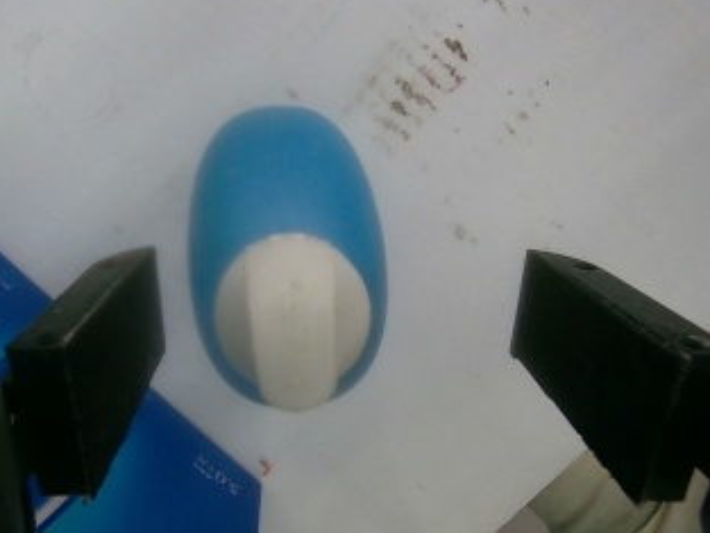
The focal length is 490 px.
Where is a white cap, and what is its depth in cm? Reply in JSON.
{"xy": [291, 309], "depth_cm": 9.5}
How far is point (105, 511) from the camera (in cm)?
19.4
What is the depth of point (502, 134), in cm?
28.3
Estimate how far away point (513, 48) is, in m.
0.275
